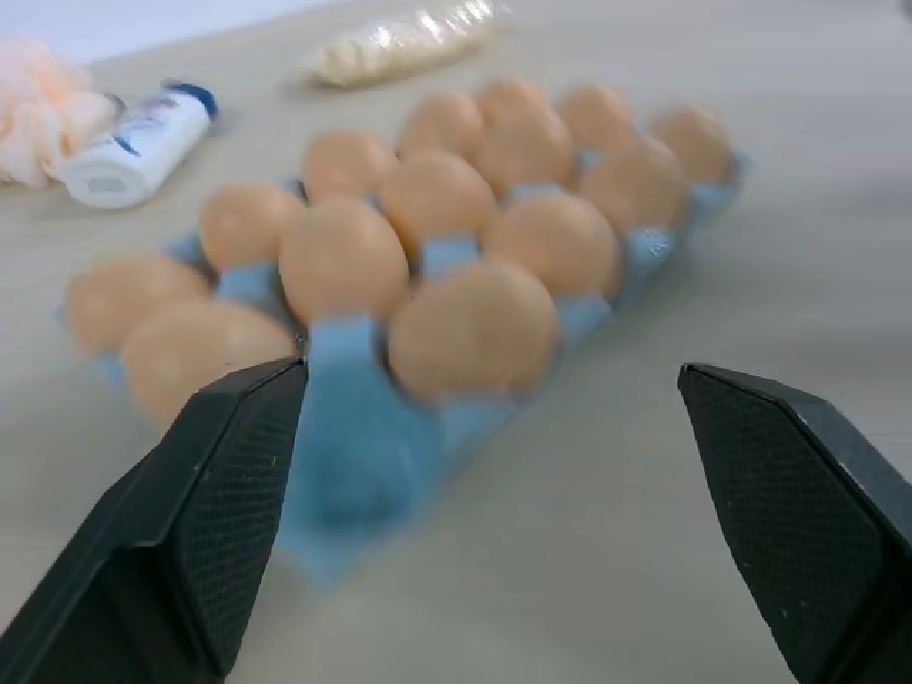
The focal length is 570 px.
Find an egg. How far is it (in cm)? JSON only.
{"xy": [121, 291], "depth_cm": 17.2}
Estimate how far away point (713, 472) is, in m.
0.093
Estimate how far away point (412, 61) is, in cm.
43.4
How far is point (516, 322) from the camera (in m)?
0.143
